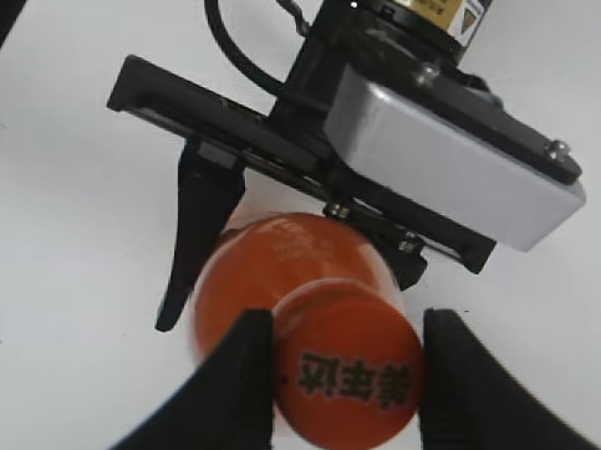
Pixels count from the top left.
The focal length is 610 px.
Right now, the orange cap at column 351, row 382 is 1.2 centimeters from the gripper tips.
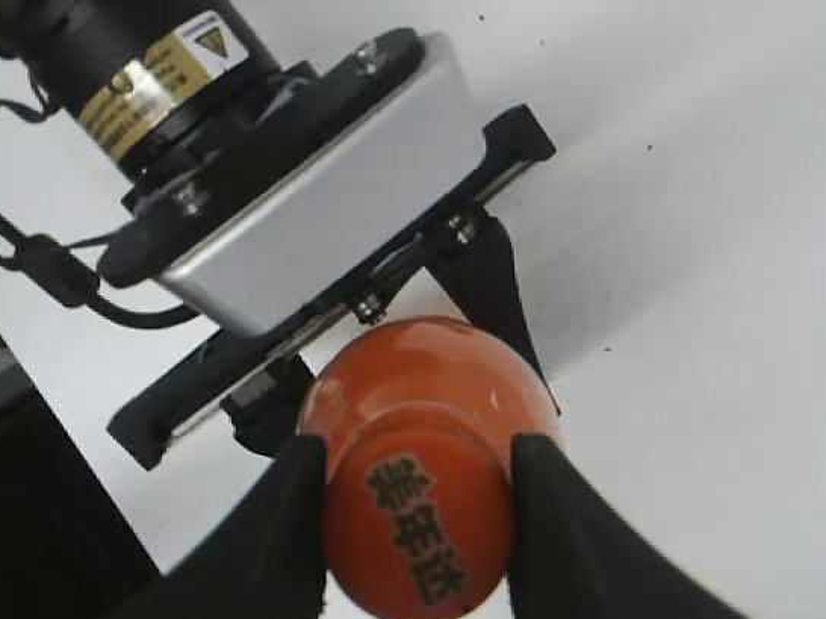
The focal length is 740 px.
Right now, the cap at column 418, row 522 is 1.8 centimeters from the gripper tips.
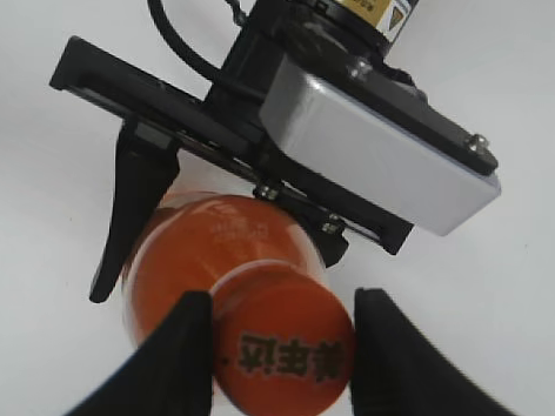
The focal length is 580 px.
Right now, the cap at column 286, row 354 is 1.2 centimeters from the gripper tips.
